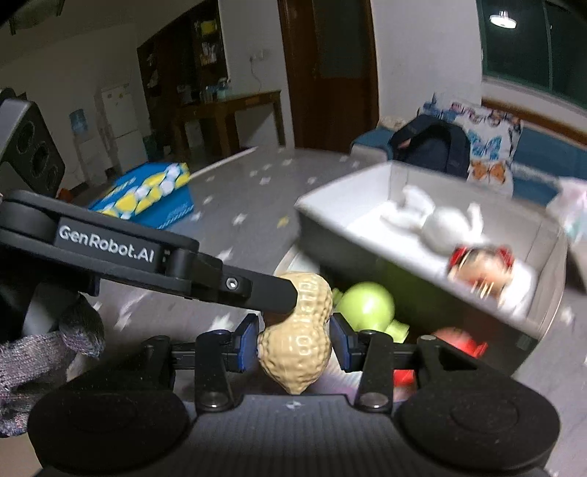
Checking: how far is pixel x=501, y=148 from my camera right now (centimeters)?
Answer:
I'd say 111.1 centimeters.
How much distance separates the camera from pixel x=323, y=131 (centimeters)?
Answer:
The depth is 245.6 centimeters.
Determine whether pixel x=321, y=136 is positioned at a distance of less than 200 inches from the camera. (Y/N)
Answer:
Y.
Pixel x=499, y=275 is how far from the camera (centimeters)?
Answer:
About 19.9 centimeters from the camera.
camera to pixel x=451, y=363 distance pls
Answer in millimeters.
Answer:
Approximately 72 millimeters.
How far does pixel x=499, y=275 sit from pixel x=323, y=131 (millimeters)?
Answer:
Roughly 2561 millimeters in a straight line.
